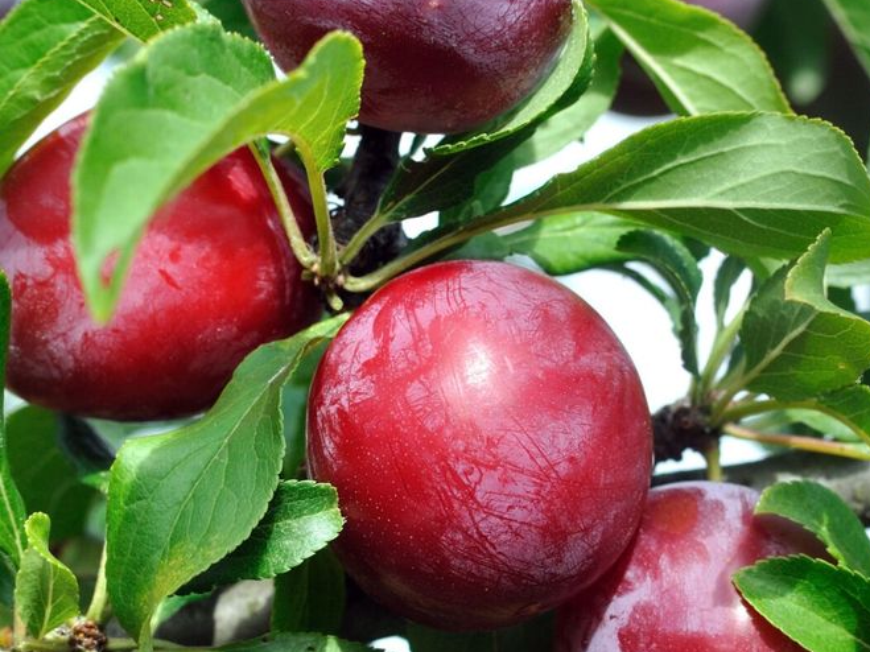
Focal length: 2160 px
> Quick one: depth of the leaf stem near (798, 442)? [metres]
0.351m
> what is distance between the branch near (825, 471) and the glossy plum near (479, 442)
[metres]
0.116m
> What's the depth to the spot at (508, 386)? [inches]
11.2in
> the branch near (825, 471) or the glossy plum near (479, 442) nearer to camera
the glossy plum
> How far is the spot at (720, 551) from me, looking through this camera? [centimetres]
31.1cm
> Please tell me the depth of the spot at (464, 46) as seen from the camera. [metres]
0.286m
